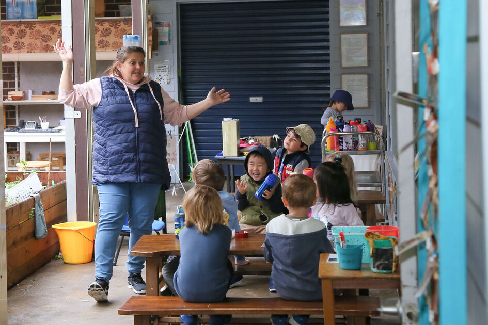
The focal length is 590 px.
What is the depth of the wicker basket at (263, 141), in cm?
852.3
